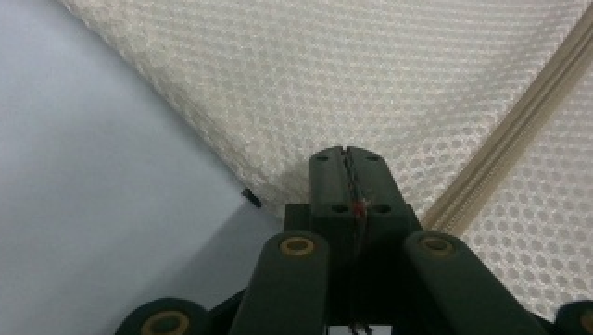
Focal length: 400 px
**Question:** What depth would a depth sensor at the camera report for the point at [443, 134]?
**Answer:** Around 11.3 cm.

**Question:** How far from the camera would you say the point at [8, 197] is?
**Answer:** Around 9.3 cm.

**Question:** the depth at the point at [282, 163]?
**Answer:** Around 10.4 cm.

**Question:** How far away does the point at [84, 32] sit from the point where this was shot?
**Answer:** Around 10.9 cm.

